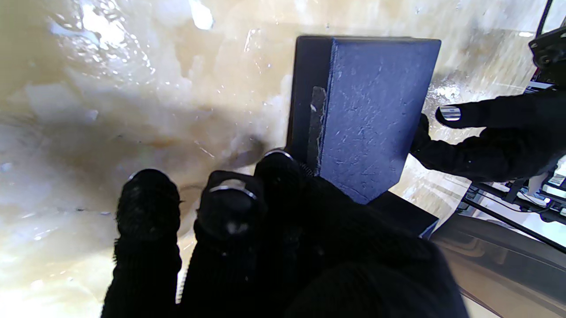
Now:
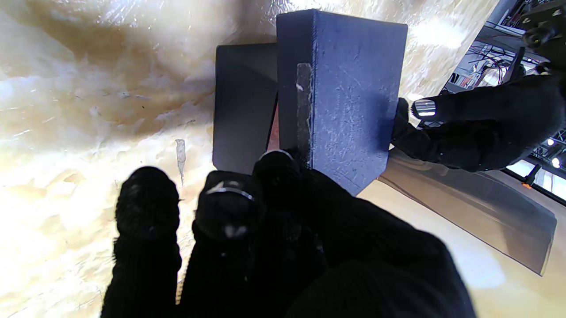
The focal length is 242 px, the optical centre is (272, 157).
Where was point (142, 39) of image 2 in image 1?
hidden
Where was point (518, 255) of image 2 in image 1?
out of view
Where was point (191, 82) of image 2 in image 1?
hidden
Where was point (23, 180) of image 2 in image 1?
out of view
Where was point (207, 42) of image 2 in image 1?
hidden
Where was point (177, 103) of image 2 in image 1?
hidden
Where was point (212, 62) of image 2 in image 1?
hidden
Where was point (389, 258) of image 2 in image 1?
on the gripper
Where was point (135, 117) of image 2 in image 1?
hidden
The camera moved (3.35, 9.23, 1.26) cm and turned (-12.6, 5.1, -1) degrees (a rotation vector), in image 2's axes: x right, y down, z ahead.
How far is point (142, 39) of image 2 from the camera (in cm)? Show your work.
In image 1: hidden, so can't triangulate
Estimated depth ~ 15.6 cm
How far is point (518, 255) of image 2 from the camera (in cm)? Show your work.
In image 1: out of view, so can't triangulate
Estimated depth ~ 51.8 cm
